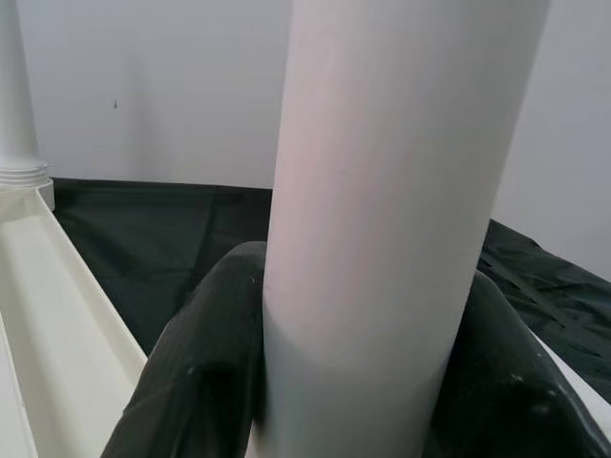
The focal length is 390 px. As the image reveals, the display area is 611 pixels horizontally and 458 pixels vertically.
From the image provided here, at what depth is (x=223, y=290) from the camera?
0.063m

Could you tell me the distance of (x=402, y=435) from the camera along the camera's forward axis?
0.062 m

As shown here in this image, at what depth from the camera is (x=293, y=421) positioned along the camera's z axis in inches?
2.42

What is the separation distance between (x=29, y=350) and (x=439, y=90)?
306mm

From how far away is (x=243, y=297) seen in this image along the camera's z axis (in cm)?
6.2

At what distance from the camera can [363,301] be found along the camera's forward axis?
0.177 ft

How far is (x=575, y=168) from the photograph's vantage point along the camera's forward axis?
78.7cm

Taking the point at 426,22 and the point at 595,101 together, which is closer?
the point at 426,22

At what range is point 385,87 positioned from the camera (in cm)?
5.1

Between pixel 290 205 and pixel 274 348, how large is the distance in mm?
23

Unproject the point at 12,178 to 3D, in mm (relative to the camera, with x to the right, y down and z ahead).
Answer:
(-291, -45, 380)

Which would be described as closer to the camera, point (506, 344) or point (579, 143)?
point (506, 344)

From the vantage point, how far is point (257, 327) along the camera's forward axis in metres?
0.060

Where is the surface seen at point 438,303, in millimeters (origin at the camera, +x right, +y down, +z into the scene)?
(20, 12, 56)

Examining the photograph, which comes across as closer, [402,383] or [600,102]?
[402,383]

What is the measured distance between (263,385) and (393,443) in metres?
0.023

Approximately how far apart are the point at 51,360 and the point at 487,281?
0.285 meters

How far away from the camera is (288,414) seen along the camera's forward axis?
0.062 meters

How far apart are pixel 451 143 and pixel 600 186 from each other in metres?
0.965

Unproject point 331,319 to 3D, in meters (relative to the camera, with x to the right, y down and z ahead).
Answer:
(0.004, 0.014, 0.055)

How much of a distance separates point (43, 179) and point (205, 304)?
1.430 feet
